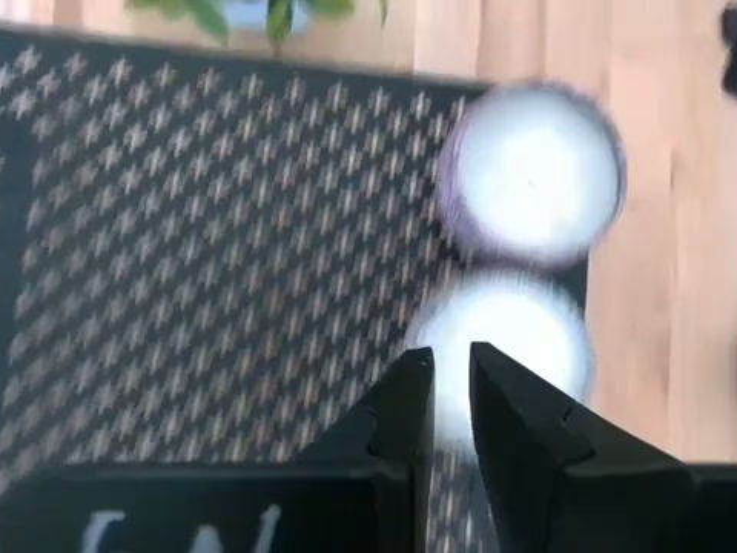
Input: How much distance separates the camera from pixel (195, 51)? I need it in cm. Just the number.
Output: 18.4
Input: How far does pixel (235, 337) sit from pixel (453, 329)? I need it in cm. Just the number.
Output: 7.8
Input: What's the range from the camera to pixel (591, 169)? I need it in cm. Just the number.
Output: 15.4
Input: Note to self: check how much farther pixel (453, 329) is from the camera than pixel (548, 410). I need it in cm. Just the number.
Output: 8.3
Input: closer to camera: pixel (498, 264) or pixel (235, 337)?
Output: pixel (498, 264)
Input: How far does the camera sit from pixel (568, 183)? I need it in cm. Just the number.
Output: 15.5
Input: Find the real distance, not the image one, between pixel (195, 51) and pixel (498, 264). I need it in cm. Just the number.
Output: 13.2
